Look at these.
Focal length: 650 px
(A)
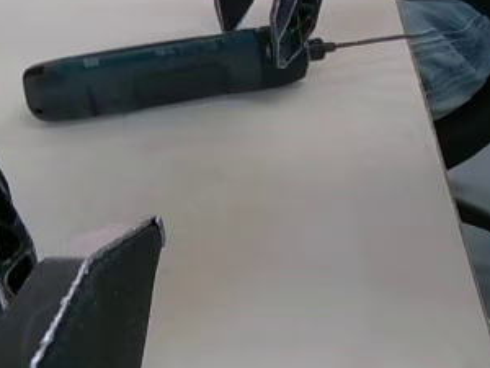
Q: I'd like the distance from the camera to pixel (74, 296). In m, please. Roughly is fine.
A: 0.07
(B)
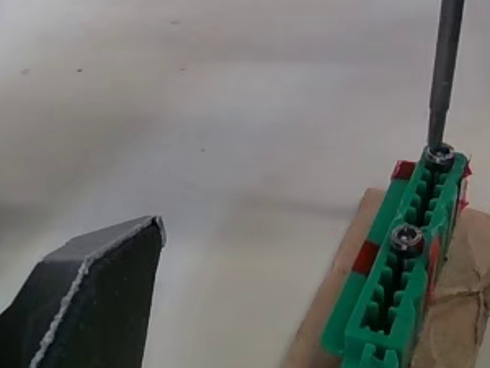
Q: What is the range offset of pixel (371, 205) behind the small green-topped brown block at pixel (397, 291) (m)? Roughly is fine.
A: 0.03
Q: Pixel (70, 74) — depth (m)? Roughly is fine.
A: 0.17
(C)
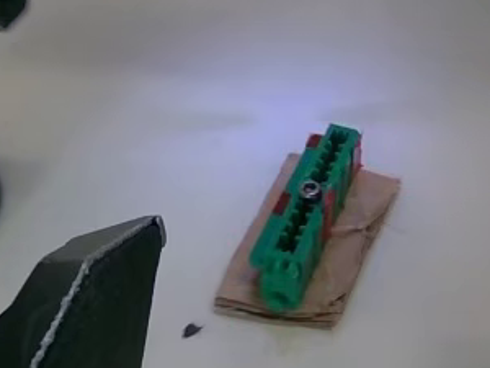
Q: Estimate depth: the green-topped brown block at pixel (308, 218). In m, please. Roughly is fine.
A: 0.13
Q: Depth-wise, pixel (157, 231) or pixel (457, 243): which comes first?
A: pixel (157, 231)
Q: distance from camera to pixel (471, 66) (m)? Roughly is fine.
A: 0.19
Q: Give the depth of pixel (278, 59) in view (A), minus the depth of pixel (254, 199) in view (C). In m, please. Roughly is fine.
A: 0.24
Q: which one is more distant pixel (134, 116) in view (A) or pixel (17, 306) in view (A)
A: pixel (134, 116) in view (A)
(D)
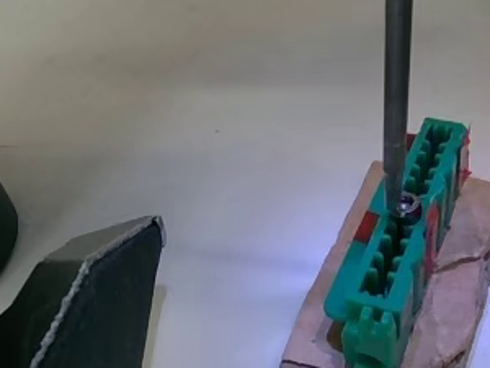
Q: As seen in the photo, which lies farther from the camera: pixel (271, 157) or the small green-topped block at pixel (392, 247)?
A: pixel (271, 157)
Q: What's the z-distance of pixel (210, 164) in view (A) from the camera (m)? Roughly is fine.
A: 0.36
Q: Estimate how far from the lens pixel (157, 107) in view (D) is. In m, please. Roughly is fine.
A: 0.15
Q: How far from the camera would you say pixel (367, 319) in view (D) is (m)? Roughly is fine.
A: 0.08
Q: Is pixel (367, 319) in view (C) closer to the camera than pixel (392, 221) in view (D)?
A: No
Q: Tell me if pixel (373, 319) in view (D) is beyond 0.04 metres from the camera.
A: Yes
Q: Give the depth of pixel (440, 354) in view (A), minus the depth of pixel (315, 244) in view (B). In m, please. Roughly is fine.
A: 0.12
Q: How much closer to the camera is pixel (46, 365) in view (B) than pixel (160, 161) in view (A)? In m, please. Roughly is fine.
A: 0.30
